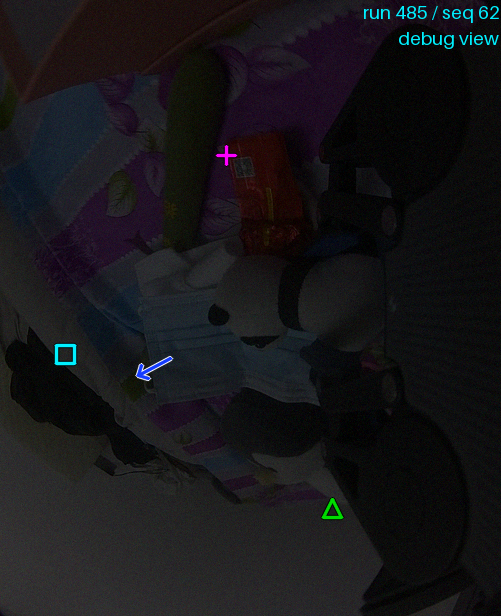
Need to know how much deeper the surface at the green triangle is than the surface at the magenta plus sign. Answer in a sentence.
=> In this image, the surface at the green triangle is behind the surface at the magenta plus sign by roughly 87.8 cm.
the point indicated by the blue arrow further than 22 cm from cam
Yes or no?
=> Yes
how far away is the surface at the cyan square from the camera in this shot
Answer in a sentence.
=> Seen from the camera, the surface at the cyan square lies at a depth of 45.7 cm.
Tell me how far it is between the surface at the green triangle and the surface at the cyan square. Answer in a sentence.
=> The straight-line distance between the surface at the green triangle and the surface at the cyan square is 133.6 cm.
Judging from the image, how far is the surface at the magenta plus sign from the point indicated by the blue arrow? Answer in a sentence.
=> The Euclidean distance from the surface at the magenta plus sign to the point indicated by the blue arrow measures 38.8 cm.
